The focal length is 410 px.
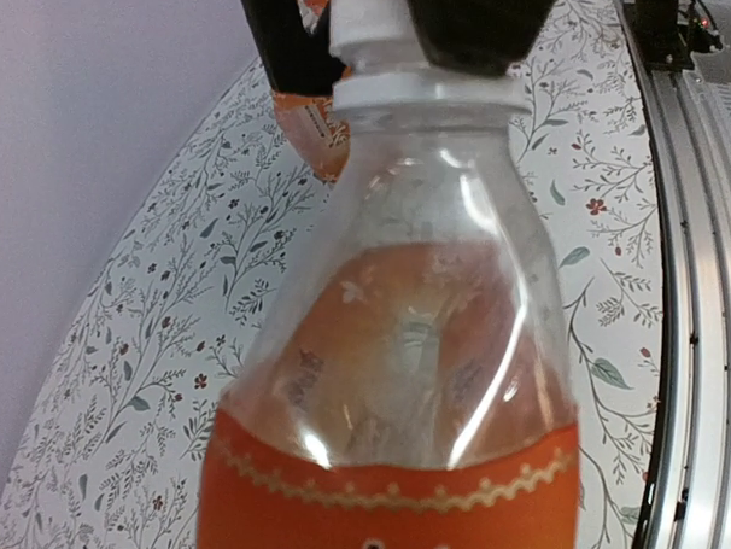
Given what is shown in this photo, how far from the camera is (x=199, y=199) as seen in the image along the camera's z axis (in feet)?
1.773

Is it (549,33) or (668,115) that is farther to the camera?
(549,33)

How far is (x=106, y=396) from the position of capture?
405 millimetres

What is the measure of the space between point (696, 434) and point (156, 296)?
1.806 feet

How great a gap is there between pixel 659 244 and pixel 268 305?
0.354 m

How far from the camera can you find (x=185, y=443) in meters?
0.335

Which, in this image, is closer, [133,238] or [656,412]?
[656,412]

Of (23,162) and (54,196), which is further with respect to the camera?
(54,196)

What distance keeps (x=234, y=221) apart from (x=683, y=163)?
49.6 cm

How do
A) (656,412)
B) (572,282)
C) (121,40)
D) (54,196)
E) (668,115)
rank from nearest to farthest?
(656,412)
(572,282)
(668,115)
(54,196)
(121,40)

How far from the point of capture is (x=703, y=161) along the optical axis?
0.292m

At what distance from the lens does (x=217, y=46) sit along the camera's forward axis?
0.731 metres

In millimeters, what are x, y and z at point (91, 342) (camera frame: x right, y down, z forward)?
(-374, 92, 471)

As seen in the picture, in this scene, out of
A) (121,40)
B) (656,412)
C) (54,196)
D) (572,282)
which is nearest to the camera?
(656,412)

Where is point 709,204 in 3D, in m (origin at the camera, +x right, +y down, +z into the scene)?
(0.304, -0.062, 0.272)

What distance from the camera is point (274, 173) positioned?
19.84 inches

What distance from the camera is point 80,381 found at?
0.437m

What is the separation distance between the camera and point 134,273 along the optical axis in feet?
1.674

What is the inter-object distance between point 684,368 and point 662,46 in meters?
0.425

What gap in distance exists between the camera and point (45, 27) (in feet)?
1.359

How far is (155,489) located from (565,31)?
0.750 meters

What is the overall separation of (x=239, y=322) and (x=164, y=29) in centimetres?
60.4

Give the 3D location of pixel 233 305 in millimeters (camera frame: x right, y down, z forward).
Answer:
(-134, 32, 403)
